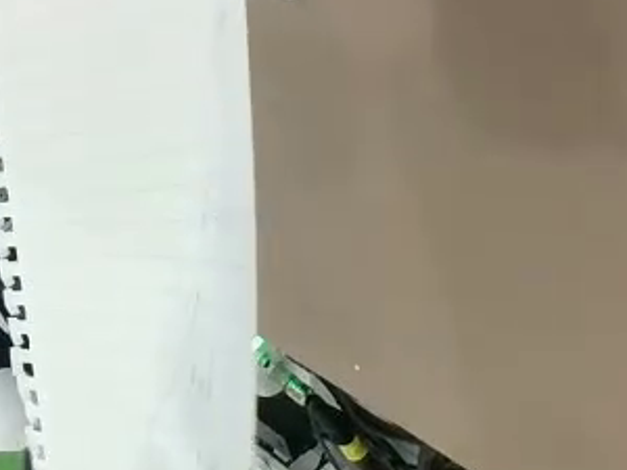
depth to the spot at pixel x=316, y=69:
0.385 m
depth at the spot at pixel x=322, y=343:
0.568 m
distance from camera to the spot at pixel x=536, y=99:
0.294 m
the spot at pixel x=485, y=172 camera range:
0.340 m
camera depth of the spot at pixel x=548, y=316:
0.364 m
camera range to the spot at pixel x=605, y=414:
0.369 m
